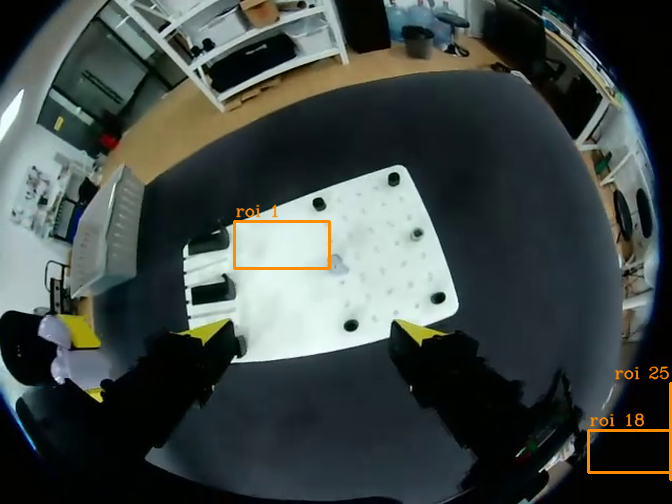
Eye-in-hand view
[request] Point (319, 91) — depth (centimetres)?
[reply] ~133.7 centimeters
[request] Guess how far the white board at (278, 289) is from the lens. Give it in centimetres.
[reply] ~21.8 centimeters
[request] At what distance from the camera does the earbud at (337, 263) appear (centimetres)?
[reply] ~19.7 centimeters
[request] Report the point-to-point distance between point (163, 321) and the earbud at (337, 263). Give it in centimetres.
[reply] ~28.0 centimeters
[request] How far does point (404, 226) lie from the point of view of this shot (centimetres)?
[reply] ~20.2 centimeters
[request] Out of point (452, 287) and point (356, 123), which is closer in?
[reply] point (452, 287)
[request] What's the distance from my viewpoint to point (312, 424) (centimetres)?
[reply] ~17.7 centimeters
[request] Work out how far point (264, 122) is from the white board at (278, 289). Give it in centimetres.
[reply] ~25.6 centimeters
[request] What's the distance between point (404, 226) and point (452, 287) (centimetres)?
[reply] ~7.4 centimeters
